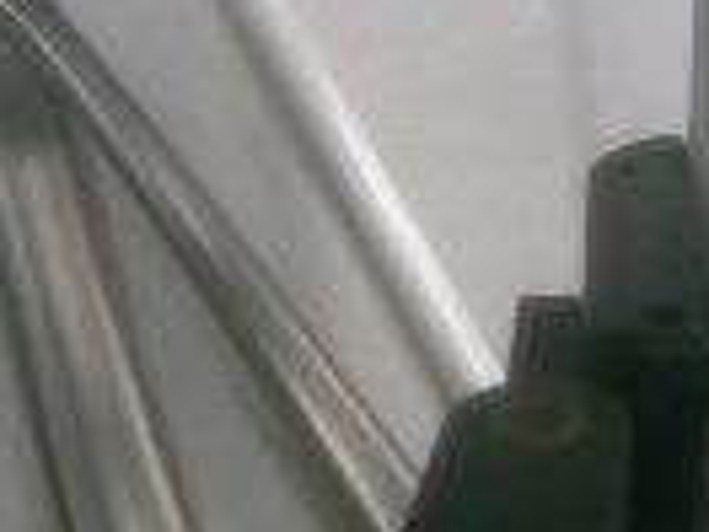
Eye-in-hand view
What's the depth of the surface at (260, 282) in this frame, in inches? About 5.5 inches
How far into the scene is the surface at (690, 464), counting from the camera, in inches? About 2.9 inches
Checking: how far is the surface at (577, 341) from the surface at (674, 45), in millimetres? About 111 millimetres
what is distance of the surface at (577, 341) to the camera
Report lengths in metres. About 0.080 metres
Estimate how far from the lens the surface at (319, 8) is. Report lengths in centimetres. About 14.9 centimetres
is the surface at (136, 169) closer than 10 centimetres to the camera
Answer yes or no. No
